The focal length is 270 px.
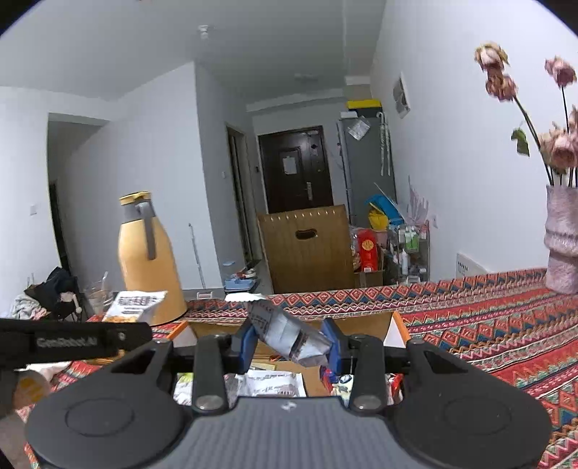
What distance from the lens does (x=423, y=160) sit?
5.503ft

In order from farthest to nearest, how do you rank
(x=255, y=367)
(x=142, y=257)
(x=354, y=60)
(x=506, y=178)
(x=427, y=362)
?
(x=354, y=60) > (x=506, y=178) > (x=142, y=257) > (x=255, y=367) > (x=427, y=362)

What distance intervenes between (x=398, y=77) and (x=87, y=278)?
451.1cm

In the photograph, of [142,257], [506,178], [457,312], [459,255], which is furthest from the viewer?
[459,255]

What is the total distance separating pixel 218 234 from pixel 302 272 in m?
1.97

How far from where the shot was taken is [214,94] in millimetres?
2822

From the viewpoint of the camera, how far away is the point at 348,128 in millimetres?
2663

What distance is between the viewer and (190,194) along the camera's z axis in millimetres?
2649

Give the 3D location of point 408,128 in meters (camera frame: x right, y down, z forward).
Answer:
(0.964, -1.071, 1.848)

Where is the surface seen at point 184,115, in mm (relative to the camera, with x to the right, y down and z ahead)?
(-1131, -1547, 2419)

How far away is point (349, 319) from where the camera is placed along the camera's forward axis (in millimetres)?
359

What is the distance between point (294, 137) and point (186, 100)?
2.40 metres

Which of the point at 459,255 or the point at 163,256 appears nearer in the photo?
the point at 163,256

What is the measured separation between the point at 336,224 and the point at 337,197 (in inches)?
142.48

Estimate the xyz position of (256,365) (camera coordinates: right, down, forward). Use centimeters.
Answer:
(-5.0, 15.6, 37.6)

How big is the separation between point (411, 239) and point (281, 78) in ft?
9.76

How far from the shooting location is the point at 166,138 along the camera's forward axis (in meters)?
2.50

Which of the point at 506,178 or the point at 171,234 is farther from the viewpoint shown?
the point at 171,234

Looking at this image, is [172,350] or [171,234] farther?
[171,234]

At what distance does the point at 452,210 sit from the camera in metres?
1.32

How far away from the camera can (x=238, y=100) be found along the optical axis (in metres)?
3.66

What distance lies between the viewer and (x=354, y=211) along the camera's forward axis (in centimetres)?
287.3

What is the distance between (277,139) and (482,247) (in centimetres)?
416.0
